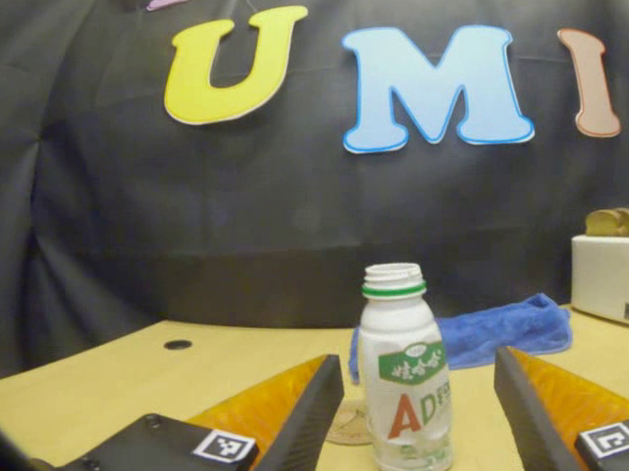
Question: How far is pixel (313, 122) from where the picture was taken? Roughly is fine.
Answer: 613 millimetres

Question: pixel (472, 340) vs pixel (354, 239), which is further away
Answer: pixel (354, 239)

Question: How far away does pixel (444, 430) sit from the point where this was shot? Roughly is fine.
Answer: 205 millimetres

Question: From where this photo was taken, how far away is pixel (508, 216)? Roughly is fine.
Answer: 566 millimetres

